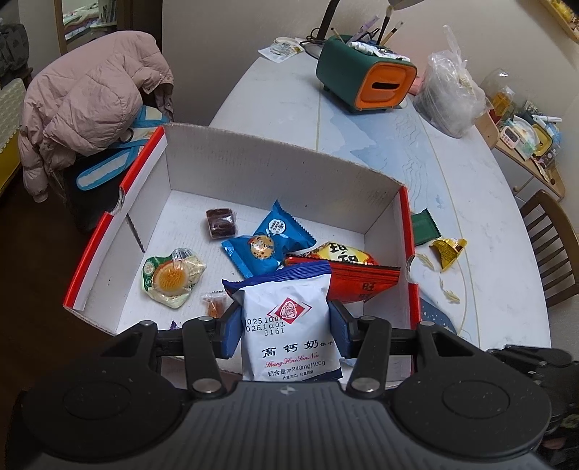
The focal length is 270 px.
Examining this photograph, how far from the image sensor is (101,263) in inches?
7.23

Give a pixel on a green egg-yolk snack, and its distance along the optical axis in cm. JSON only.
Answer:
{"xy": [169, 278], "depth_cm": 24.3}

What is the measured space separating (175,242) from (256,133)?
23.5cm

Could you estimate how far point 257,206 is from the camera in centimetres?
34.1

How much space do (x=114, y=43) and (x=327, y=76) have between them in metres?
0.67

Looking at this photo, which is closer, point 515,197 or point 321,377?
point 321,377

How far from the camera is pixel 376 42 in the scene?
473 millimetres

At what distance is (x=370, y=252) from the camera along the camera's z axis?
1.085 ft

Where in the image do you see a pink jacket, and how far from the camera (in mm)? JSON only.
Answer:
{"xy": [86, 101], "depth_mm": 515}

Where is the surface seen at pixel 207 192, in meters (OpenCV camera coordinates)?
(-0.100, -0.062, 0.331)

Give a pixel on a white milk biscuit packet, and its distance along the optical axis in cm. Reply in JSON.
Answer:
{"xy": [289, 325], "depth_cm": 13.1}

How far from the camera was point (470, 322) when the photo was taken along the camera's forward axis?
330 millimetres

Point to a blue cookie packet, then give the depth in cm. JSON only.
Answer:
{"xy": [267, 242], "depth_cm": 28.9}

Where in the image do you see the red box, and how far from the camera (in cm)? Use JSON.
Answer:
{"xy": [406, 224], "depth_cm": 25.0}

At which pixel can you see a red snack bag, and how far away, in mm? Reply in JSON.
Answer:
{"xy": [358, 278], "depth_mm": 242}

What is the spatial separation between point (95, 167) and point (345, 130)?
0.71 m

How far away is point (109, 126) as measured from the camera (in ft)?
1.87

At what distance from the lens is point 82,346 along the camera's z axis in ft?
2.46

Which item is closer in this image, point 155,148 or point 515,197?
point 155,148

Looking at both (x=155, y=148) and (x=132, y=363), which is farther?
(x=155, y=148)

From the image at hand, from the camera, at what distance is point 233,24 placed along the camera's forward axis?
0.75 metres

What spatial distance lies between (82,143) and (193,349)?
78.7 centimetres

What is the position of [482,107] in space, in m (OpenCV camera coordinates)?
(0.537, -0.365, 0.529)
